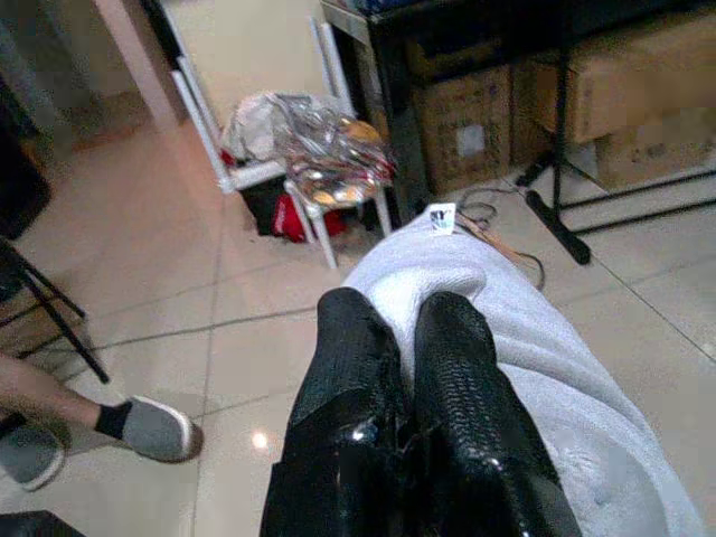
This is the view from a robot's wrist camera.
(1) Distance of point (x=582, y=371) from the lens in inches? Reply in plain English.
Solution: It's roughly 4.0 inches from the lens.
(2) What's the range from the camera to point (x=349, y=204) in inches? Reply in plain English.
Solution: I'd say 48.9 inches.
(3) I need to know: is point (x=49, y=449) nearer the camera than point (x=526, y=384) is?
Solution: No
(4) What's the distance from my viewpoint to point (x=592, y=83) in inches? Reply in plain English.
Solution: About 46.4 inches from the camera.
